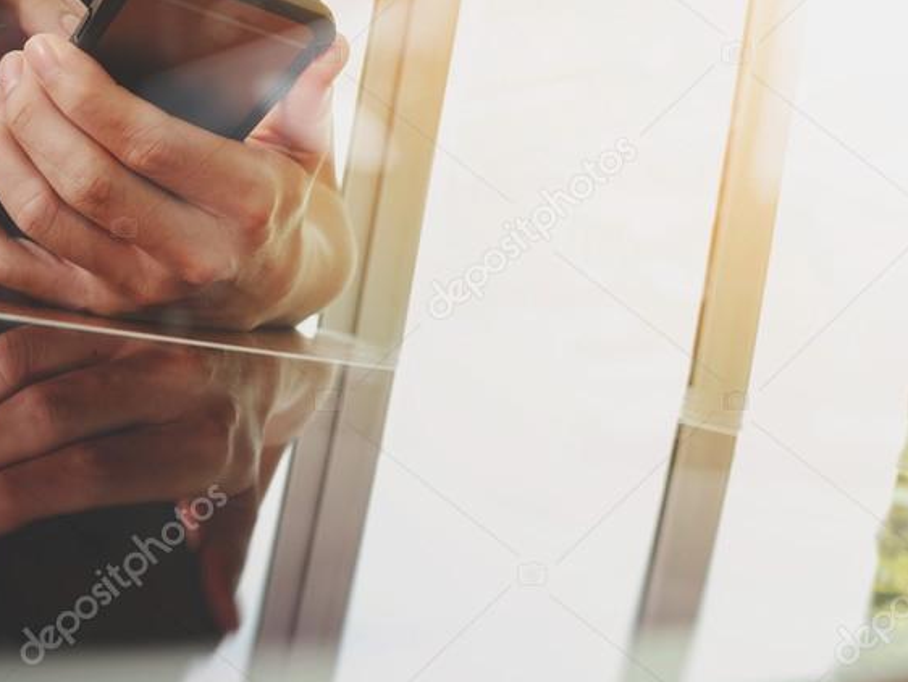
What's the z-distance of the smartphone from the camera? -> 42.4 centimeters.
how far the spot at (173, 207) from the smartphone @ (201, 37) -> 8.6 centimeters.
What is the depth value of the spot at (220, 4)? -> 40.9 centimeters.
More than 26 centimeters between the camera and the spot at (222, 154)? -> Yes.
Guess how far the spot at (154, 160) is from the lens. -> 46.5 centimeters.
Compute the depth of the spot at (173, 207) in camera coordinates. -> 49.1 centimeters.
